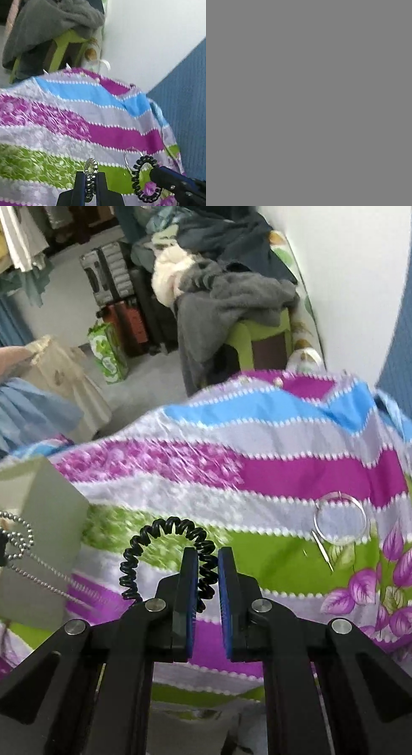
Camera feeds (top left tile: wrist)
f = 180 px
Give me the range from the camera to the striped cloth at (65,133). It's about 13.9 inches away.
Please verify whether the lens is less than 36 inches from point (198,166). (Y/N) Y
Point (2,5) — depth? Around 44.3 inches.
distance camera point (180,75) Approximately 19.2 inches.
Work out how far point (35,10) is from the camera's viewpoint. 25.9 inches, roughly.
